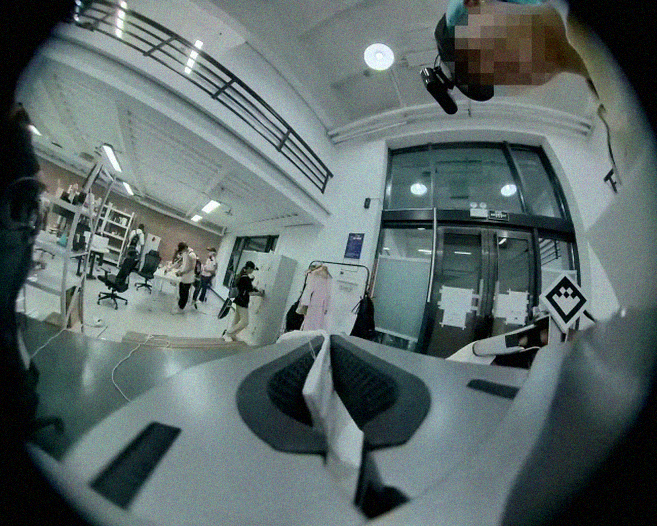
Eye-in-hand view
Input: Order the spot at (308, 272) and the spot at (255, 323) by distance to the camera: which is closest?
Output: the spot at (308, 272)
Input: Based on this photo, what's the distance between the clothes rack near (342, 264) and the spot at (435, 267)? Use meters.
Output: about 1.5 m
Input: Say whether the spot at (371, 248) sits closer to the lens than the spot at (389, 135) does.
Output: yep
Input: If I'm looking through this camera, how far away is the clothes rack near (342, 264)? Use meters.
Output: about 2.7 m
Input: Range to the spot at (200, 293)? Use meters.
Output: about 4.1 m
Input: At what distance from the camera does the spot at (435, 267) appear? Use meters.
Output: about 2.1 m
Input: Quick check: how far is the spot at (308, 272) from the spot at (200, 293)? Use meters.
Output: about 4.3 m
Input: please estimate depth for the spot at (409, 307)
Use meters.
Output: about 2.2 m
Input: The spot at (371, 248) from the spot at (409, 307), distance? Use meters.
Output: about 1.1 m
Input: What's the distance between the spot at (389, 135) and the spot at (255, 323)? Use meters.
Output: about 5.2 m
